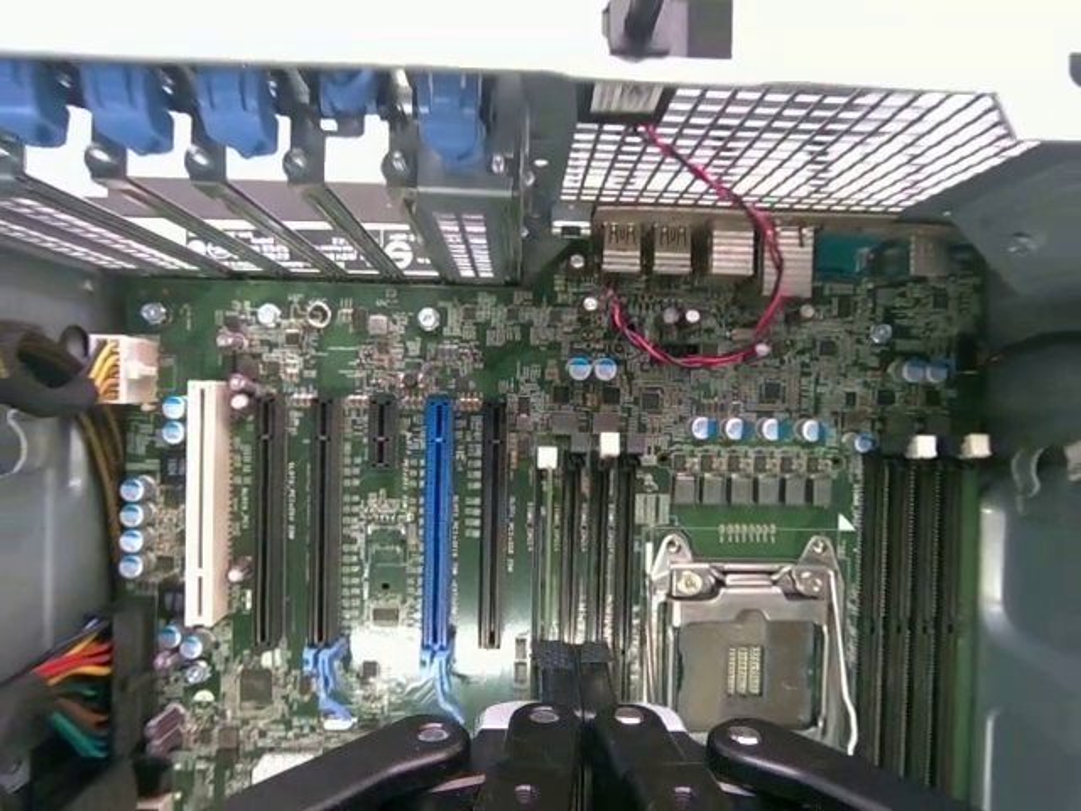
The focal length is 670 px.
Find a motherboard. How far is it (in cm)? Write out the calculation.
Position in the image: (418, 482)
Endpoints: (126, 535), (973, 507)
Size in the image = √((973 − 126)² + (535 − 507)²) = 847 px
Physical size ≈ 31.4 cm
Distance from the camera = focal length × physical size ÷ size in the image = 670 × 31.4 ÷ 847 = 24.8 cm
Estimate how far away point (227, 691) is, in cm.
24.5
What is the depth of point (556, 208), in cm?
21.5
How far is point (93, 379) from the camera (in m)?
0.207
